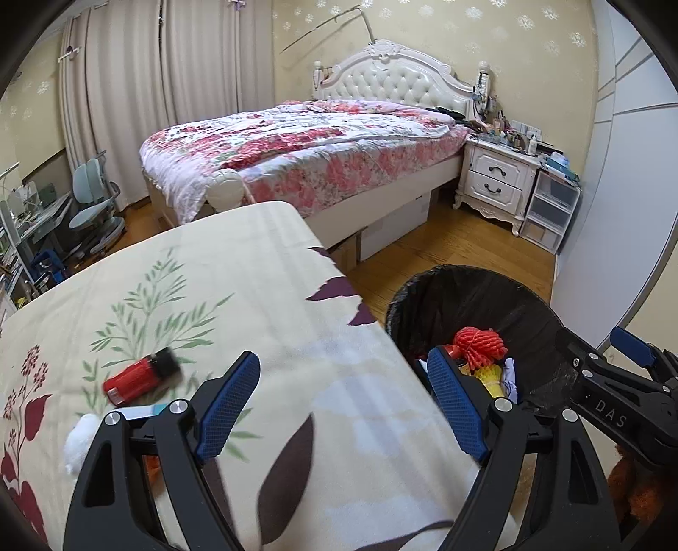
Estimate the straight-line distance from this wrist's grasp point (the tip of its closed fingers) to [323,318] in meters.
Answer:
0.085

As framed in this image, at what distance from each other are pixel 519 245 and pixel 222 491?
1.862 meters

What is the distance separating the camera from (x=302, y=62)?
224.6 centimetres

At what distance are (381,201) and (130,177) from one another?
255.6 centimetres

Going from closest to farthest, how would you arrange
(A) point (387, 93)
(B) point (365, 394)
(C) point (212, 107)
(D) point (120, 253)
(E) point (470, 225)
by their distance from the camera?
1. (B) point (365, 394)
2. (D) point (120, 253)
3. (E) point (470, 225)
4. (A) point (387, 93)
5. (C) point (212, 107)

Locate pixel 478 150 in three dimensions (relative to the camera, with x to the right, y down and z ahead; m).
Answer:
(0.912, -0.892, 1.375)

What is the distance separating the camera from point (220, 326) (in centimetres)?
20.1

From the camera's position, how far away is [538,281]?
1164mm

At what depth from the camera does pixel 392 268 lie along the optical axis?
1.244 meters

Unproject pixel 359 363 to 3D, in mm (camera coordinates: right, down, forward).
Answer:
(14, 57, 184)

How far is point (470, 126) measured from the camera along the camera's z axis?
1443 mm

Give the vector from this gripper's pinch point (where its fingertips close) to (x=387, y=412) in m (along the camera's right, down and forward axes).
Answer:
(0.031, 0.049, 0.026)

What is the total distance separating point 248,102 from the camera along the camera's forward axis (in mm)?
2343

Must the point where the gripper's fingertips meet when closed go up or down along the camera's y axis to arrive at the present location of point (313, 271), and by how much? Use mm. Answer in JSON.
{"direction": "up", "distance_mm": 48}

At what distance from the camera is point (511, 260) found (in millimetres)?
1309

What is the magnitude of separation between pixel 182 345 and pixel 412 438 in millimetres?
190

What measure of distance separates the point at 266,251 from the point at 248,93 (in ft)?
10.250

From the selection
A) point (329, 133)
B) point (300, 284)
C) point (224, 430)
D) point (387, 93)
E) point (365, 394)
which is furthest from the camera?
point (387, 93)

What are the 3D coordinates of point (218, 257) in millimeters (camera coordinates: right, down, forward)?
(-140, -32, 274)

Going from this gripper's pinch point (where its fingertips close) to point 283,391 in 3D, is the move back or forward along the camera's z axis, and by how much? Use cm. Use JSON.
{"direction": "forward", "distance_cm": 3.3}

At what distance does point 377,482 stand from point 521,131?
2.235 m

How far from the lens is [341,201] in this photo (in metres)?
0.874

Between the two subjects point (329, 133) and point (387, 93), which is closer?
point (329, 133)

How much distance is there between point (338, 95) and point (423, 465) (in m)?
2.935

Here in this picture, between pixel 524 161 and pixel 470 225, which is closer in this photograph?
pixel 524 161

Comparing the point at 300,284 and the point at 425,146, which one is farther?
the point at 425,146

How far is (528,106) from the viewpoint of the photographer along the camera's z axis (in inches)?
47.29
